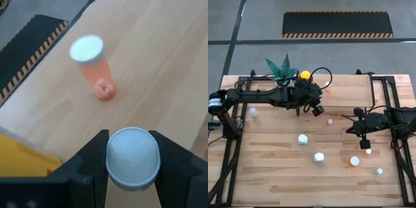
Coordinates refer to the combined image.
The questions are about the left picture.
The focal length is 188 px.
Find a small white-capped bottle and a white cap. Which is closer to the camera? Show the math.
Small white-capped bottle: pixel (133, 159), depth ≈ 8.4 cm
White cap: pixel (86, 48), depth ≈ 13.5 cm
Comparison: 8.4 < 13.5
Closer to the camera: small white-capped bottle
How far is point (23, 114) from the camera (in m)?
0.199
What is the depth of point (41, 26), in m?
2.019
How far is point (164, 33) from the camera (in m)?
0.208
